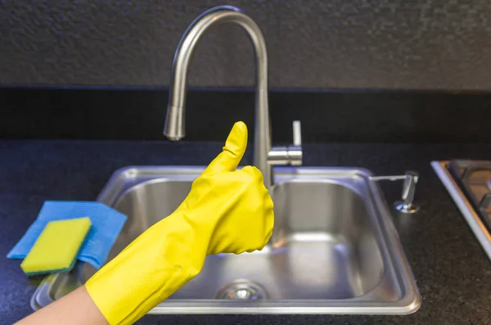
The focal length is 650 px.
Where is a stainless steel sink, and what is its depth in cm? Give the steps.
Location: (296, 255)
Endpoints: (47, 278), (404, 255)
Size in pixels = sqrt((404 - 47)^2 + (278 - 255)^2) = 358 px
Actual size ≈ 57.7 cm
Distance from the camera = focal length * actual size / size in pixels = 650 * 57.7 / 358 = 104.8 cm
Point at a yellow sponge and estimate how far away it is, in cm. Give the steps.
Location: (56, 246)
Endpoints: (26, 273), (88, 218)
Size in pixels = sqrt((88 - 26)^2 + (273 - 218)^2) = 83 px
Actual size ≈ 11.4 cm
Distance from the camera = focal length * actual size / size in pixels = 650 * 11.4 / 83 = 89.3 cm
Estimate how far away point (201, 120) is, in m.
1.17
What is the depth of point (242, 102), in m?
1.15
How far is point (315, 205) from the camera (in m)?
1.09
